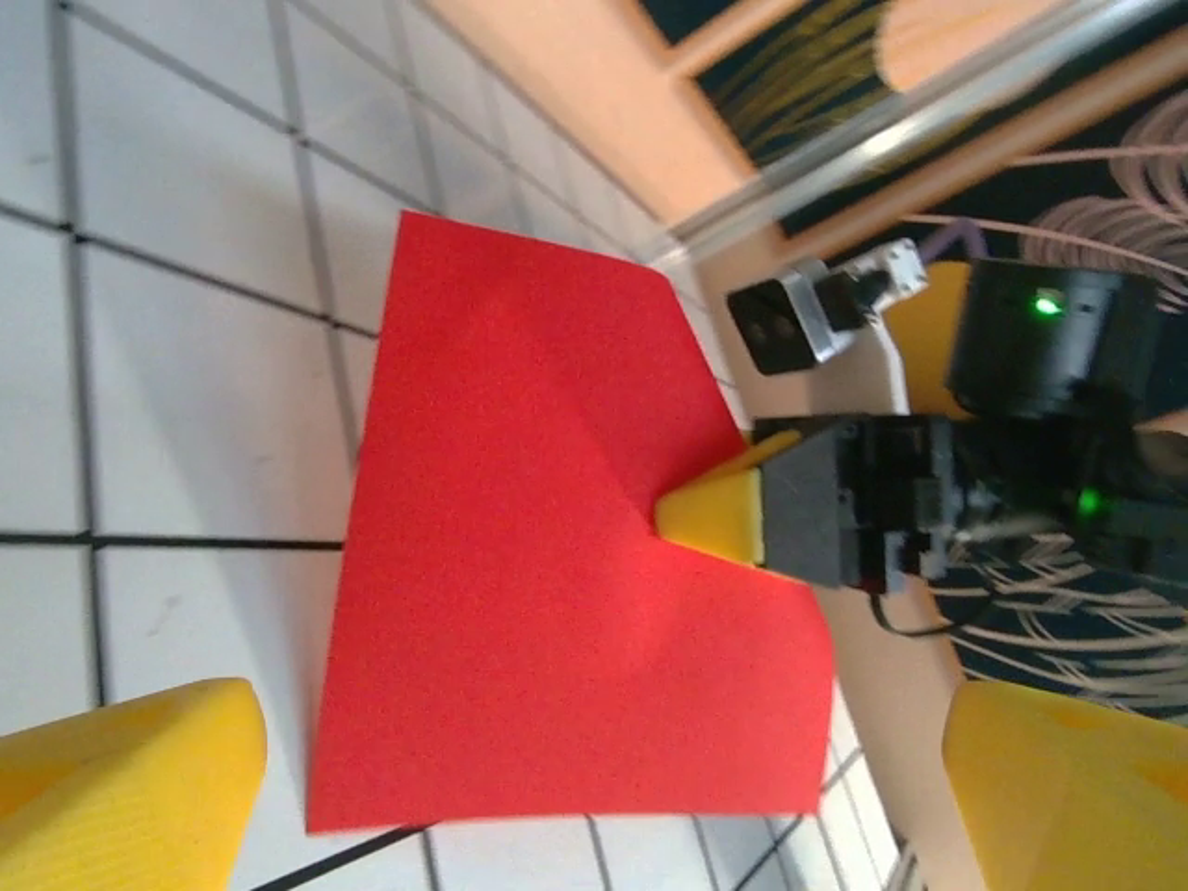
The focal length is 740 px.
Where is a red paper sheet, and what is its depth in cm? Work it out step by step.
Position in the image: (539, 658)
Edge pixels: (560, 812), (644, 269)
Apparent size = sqrt((644 - 560)**2 + (812 - 269)**2) = 549 px
Physical size ~ 18.9 cm
Distance = focal length * physical size / apparent size = 740 * 18.9 / 549 = 25.5 cm
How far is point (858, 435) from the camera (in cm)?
27.3
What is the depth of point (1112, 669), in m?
0.683
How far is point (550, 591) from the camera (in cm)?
24.6
